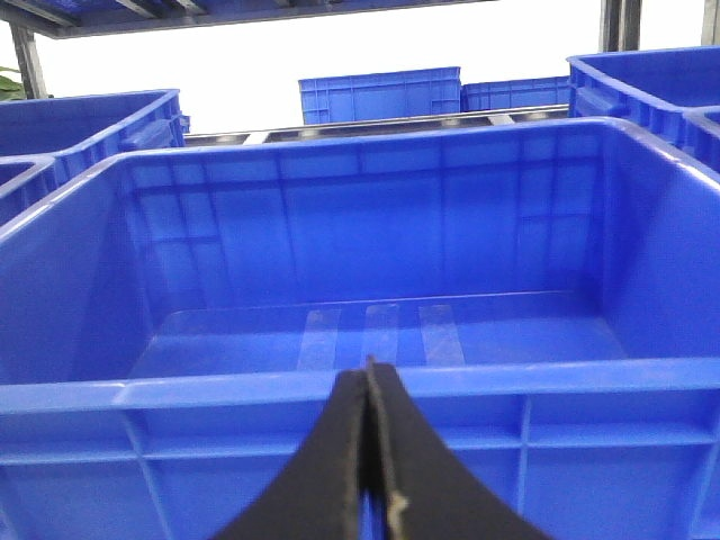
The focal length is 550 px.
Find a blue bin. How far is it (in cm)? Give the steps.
Pixel: (421, 92)
Edge pixels: (302, 102), (459, 89)
Span in the image = sqrt((459 - 302)**2 + (102 - 89)**2) = 158 px
Actual span ~ 42.6 cm
Distance from the camera = focal length * actual span / span in the image = 550 * 42.6 / 158 = 148.3 cm
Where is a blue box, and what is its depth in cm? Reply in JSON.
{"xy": [551, 90], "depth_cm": 182.5}
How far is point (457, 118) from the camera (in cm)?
114.1
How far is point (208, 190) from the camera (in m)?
0.488
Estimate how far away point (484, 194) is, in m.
0.482
